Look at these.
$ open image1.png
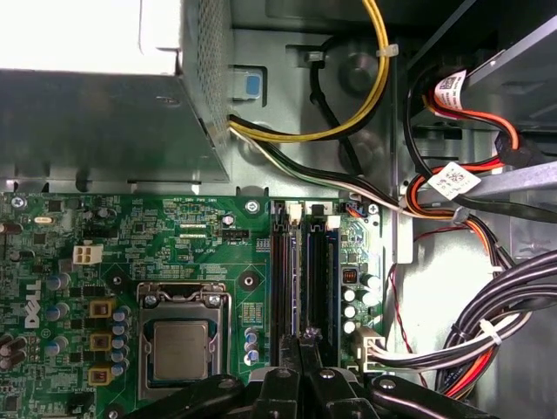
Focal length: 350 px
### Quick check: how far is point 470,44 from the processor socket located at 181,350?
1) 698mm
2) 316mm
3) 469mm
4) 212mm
4) 212mm

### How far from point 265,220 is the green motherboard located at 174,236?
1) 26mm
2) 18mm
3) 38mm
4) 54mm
4) 54mm

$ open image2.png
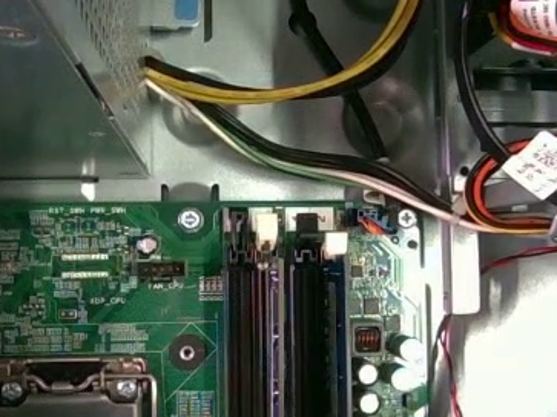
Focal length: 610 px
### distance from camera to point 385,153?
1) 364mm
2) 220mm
2) 220mm

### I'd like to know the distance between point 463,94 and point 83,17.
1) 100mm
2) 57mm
1) 100mm

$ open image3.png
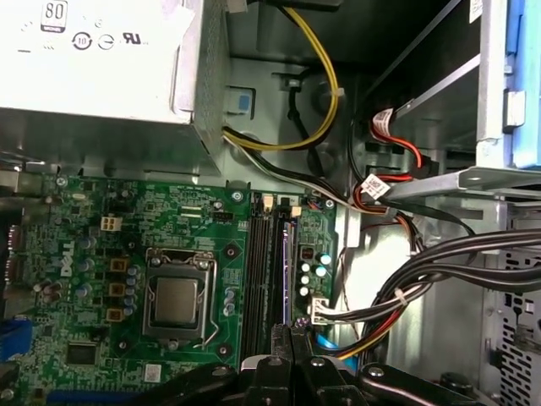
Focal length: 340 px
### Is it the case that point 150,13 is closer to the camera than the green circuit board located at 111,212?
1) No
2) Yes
2) Yes

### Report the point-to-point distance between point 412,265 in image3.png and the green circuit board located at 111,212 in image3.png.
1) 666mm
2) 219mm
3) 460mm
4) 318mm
2) 219mm

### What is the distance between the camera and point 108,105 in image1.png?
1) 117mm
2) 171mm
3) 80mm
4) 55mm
3) 80mm

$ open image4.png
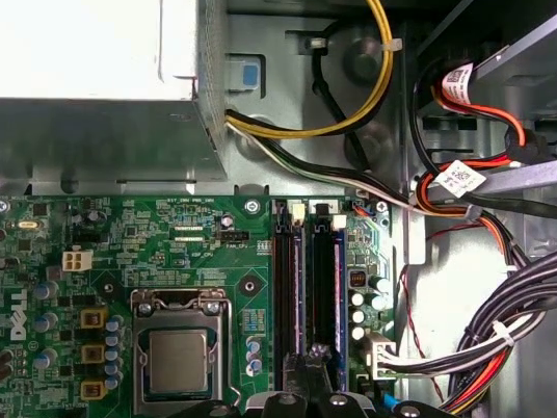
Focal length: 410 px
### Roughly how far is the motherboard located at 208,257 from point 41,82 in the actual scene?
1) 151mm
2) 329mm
1) 151mm

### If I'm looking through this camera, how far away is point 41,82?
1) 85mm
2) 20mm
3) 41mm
1) 85mm

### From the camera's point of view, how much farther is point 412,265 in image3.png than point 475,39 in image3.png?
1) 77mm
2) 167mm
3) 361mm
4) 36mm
1) 77mm

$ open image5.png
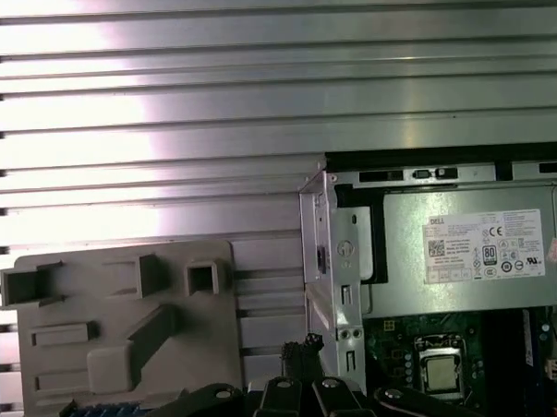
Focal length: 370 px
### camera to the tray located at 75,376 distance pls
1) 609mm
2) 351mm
2) 351mm

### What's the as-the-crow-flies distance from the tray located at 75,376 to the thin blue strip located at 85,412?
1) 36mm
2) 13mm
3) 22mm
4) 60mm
1) 36mm

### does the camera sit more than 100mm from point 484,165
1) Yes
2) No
1) Yes

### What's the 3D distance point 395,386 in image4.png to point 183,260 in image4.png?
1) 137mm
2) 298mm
1) 137mm

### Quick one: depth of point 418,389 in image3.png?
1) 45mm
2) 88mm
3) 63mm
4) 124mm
2) 88mm

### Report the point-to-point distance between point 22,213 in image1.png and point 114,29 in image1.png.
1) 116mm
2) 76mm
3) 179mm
3) 179mm

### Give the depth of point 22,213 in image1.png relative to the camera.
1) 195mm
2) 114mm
1) 195mm

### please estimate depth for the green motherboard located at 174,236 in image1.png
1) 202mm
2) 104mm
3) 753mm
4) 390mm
1) 202mm

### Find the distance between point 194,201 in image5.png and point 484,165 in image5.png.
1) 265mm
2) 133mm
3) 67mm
1) 265mm

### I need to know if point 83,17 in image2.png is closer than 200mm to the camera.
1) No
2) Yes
2) Yes

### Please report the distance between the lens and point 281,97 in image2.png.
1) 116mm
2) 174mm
2) 174mm

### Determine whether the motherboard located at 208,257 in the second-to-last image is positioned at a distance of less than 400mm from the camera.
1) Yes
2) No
1) Yes

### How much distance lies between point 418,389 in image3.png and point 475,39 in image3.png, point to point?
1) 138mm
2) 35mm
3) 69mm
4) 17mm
1) 138mm

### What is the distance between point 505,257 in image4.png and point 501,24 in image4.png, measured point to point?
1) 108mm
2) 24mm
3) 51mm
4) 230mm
1) 108mm

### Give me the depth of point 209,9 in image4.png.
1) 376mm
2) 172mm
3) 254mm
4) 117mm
4) 117mm

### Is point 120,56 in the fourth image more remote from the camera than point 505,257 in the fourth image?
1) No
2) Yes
1) No

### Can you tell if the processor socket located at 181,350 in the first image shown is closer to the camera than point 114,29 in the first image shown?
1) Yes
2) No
2) No

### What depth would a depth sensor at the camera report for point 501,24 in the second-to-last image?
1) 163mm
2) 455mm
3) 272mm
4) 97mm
1) 163mm

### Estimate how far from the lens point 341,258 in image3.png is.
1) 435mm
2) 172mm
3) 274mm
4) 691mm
3) 274mm

